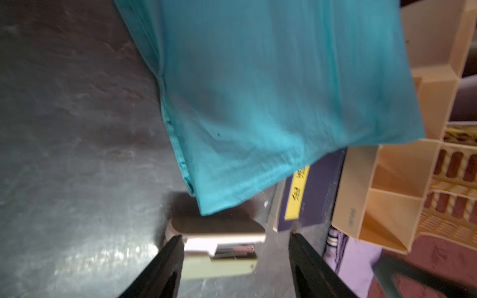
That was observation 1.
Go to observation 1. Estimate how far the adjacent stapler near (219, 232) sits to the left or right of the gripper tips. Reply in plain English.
Estimate: 0.016 m left.
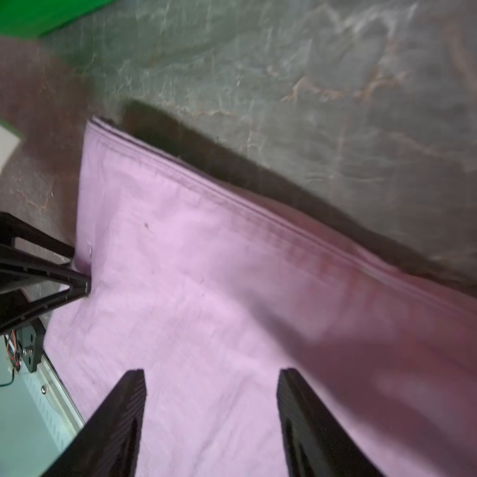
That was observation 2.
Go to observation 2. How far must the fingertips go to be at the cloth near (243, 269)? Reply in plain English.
That's about 0.051 m.
